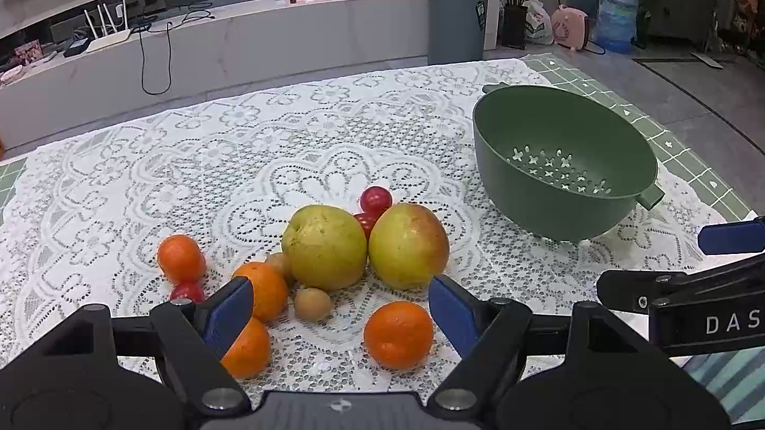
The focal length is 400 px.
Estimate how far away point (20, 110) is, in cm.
133.6
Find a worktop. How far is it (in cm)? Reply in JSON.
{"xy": [125, 174], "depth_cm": 46.5}
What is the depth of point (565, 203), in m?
0.28
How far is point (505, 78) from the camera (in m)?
0.62
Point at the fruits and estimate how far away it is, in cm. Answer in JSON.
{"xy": [325, 248], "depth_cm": 28.1}
